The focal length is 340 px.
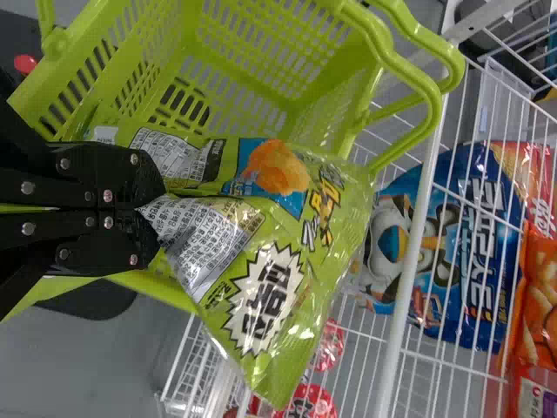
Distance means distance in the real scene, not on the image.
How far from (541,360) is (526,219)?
170mm

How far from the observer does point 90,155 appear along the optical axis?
12.2 centimetres

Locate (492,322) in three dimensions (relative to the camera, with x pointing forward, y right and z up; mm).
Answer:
(409, 253, -140)

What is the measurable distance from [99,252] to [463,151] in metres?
0.471

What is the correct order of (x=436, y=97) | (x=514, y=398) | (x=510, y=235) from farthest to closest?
(x=510, y=235), (x=514, y=398), (x=436, y=97)

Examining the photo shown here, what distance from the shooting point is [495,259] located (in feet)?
1.375

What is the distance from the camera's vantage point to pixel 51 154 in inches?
4.25

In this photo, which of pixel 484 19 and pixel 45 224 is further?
pixel 484 19

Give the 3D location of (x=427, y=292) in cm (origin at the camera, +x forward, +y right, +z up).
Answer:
(44.8, 19.0, -11.2)

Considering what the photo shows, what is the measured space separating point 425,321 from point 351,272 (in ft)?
0.444

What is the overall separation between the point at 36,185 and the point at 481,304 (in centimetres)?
46.1

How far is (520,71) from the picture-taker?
6.728 feet

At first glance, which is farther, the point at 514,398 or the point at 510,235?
the point at 510,235

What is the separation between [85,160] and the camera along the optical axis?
0.397ft

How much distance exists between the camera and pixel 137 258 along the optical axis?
143mm

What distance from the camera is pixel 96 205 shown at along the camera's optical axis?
0.125 meters

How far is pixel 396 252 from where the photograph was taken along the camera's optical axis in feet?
1.627

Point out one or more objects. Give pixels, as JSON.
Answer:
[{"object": "bag", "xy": [287, 236]}]
